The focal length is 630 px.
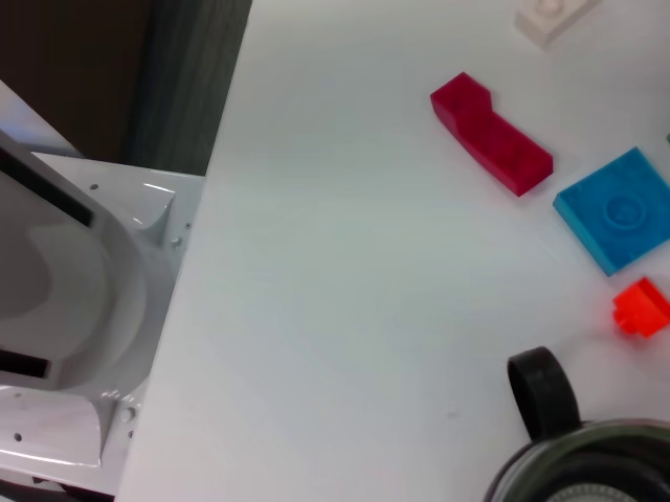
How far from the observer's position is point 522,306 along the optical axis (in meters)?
0.214

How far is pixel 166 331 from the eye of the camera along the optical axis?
22.7 cm

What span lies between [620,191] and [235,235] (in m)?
0.134

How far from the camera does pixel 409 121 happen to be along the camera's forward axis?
0.239 m

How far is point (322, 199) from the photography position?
234 mm

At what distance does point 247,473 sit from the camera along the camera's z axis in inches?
8.22

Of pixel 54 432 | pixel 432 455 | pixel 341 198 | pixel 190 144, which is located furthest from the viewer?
pixel 190 144

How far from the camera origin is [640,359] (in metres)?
0.204

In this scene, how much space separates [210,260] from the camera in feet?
0.763

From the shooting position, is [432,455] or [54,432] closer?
[432,455]

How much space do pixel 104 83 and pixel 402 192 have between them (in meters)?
0.959

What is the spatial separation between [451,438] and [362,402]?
0.031 metres

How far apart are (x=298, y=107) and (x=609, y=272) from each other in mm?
128

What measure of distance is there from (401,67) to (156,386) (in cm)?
14.9

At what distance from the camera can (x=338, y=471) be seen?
20.6 cm

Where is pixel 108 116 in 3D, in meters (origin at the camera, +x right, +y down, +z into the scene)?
(-0.389, -0.230, 1.066)

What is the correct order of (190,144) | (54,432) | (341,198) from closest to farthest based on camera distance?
(341,198) → (54,432) → (190,144)

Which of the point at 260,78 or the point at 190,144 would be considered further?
the point at 190,144

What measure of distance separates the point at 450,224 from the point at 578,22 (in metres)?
0.093

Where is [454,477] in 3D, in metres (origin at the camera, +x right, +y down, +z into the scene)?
(0.036, 0.070, 0.201)

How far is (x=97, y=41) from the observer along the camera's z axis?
3.423ft

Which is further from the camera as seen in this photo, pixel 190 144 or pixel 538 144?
pixel 190 144

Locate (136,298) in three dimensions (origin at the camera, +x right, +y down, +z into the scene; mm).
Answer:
(-203, 44, 631)
